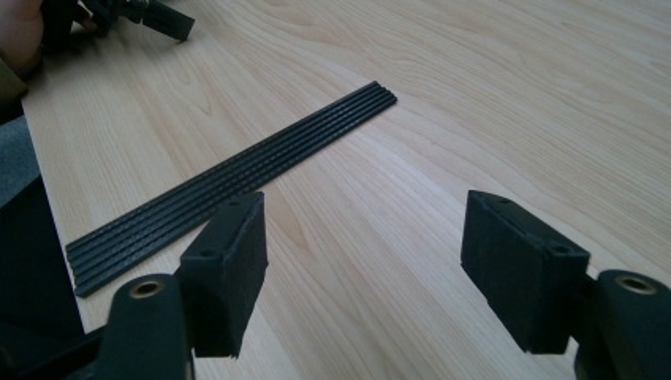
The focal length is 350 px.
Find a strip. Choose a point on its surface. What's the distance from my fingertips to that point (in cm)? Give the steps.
Where the fingertips would meet: pixel (362, 209), depth ≈ 11.2 cm
Strip: pixel (103, 254), depth ≈ 20.5 cm
Forward = object depth - fingertip depth = 20.5 - 11.2 = 9.3 cm
Right of the fingertips ≈ -14.8 cm
Down from the fingertips ≈ 3.2 cm
Straight-line distance = √(forward² + right² + down²) = √(9.3² + (-14.8)² + 3.2²) = 17.8 cm
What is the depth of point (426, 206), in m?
0.208
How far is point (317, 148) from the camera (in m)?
0.238
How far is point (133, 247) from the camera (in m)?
0.205
